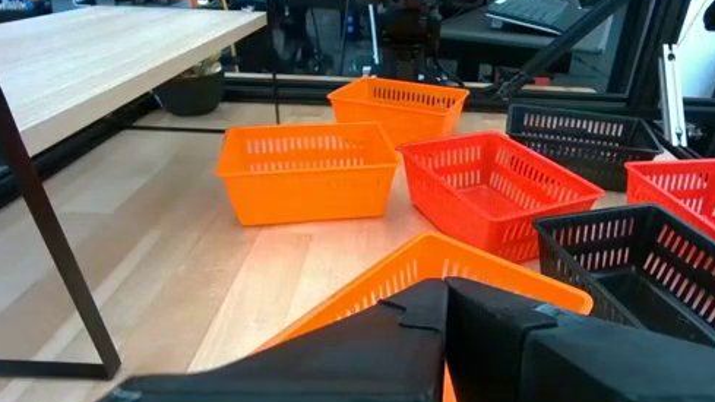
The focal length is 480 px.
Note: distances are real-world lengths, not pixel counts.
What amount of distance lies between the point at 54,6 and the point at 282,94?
38.52 inches

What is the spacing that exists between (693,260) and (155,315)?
0.546 m

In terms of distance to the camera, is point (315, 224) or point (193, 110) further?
point (193, 110)

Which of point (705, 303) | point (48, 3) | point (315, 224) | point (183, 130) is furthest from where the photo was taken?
point (48, 3)

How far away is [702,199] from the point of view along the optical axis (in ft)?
2.012

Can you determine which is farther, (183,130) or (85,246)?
(183,130)

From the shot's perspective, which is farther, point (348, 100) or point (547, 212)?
point (348, 100)

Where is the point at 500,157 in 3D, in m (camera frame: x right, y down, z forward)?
(0.214, -0.065, 0.692)

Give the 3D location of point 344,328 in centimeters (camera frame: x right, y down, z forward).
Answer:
(-0.2, 1.7, 6.4)

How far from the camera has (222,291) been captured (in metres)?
0.504

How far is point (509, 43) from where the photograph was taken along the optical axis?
0.894 meters

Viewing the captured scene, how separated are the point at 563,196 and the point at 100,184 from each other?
0.673 meters

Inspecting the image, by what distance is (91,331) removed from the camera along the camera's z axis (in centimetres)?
39.6

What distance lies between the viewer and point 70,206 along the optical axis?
68.4 centimetres

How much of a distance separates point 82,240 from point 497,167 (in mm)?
561

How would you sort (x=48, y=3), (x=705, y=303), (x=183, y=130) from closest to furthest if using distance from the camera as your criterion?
(x=705, y=303), (x=183, y=130), (x=48, y=3)

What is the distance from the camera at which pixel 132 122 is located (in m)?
1.026

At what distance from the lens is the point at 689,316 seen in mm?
445

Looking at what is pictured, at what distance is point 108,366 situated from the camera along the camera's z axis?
41.4 cm

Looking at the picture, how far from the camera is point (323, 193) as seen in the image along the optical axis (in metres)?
0.611

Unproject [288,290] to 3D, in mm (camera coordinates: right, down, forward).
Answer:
(-72, 95, 507)

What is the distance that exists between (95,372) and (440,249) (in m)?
0.322

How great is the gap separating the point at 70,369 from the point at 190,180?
387 mm
